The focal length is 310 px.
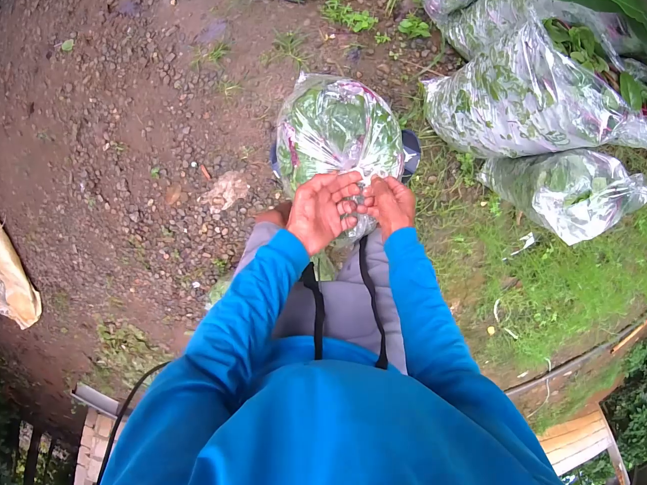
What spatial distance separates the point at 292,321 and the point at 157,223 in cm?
89.9

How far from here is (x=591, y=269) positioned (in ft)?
3.989

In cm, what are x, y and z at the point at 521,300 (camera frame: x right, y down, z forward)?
(117.2, 32.6, 152.5)

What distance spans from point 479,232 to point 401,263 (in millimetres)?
966

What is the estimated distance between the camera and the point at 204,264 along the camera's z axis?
1.260m

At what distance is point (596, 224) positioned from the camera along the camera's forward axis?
550 millimetres

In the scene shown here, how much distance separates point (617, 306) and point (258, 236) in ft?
7.654

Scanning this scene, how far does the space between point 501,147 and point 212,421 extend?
873 mm

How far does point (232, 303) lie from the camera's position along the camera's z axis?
37.5 cm

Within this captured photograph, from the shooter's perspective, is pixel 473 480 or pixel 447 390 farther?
pixel 447 390

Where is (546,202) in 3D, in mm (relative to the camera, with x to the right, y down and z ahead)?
(541, -115, 608)

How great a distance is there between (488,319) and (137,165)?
1957mm

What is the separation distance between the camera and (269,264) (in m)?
0.422

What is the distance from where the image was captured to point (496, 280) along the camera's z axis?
4.584 feet

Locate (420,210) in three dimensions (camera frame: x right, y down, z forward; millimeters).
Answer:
(372, -130, 1144)

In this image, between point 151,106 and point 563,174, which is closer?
point 563,174

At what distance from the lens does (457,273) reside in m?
1.397

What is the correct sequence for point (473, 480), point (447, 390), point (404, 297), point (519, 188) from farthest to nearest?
1. point (519, 188)
2. point (404, 297)
3. point (447, 390)
4. point (473, 480)

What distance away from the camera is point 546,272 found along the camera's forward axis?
1.280 meters

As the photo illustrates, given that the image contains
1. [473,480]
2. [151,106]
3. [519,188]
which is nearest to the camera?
[473,480]

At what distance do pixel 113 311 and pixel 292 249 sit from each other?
1.510 metres

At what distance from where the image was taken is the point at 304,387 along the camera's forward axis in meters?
0.266

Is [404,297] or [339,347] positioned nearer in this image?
[404,297]
